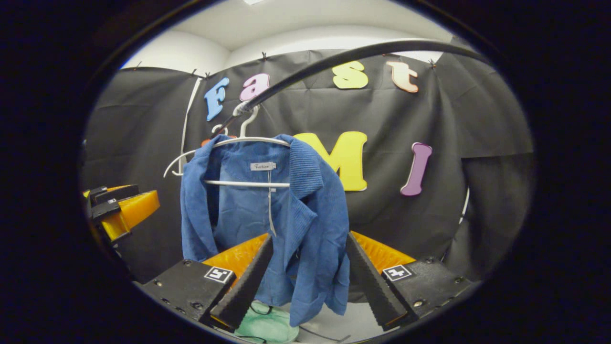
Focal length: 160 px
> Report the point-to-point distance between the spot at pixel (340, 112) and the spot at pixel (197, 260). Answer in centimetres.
85.4
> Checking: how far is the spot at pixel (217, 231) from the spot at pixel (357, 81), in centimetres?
94.5
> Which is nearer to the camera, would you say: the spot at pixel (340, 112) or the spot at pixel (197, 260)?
spot at pixel (197, 260)
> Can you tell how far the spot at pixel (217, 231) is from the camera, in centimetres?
30.3
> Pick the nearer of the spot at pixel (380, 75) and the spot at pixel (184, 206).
spot at pixel (184, 206)
